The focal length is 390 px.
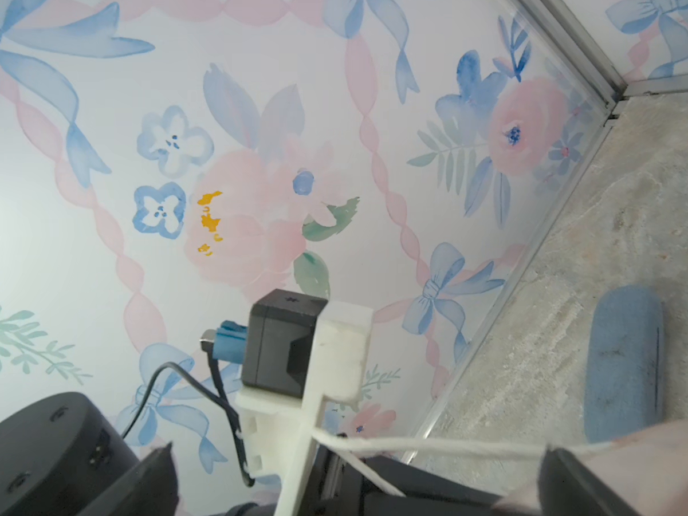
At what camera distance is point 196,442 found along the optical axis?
54.3 centimetres

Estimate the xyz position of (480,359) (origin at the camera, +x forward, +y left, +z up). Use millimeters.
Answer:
(547, -196, -137)

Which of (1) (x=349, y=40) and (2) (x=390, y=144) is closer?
(1) (x=349, y=40)

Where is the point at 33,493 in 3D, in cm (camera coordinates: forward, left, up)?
(12.6, 9.7, -6.9)

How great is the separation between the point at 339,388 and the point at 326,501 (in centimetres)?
5.5

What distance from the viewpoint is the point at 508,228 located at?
23.91 inches

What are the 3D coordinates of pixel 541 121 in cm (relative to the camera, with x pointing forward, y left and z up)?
(57.4, -30.3, 19.7)

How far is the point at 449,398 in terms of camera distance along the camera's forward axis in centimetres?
57.3

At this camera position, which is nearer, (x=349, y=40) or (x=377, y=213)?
(x=349, y=40)

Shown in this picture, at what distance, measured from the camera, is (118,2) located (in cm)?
39.3

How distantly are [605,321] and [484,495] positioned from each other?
0.31 metres

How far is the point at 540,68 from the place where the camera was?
55.1cm

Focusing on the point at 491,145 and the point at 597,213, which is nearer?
the point at 597,213

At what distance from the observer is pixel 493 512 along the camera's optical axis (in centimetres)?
15.3

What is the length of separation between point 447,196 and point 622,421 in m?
0.33

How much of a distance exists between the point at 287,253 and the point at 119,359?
23.1cm

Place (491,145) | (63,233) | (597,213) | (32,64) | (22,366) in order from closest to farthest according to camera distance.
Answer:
(32,64)
(63,233)
(22,366)
(597,213)
(491,145)

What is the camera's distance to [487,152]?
22.19 inches

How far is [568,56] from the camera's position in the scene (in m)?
0.54

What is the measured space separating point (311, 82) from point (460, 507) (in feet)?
1.44

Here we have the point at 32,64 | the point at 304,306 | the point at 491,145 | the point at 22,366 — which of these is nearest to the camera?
the point at 304,306

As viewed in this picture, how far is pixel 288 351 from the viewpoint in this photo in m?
0.14

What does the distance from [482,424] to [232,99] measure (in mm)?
488
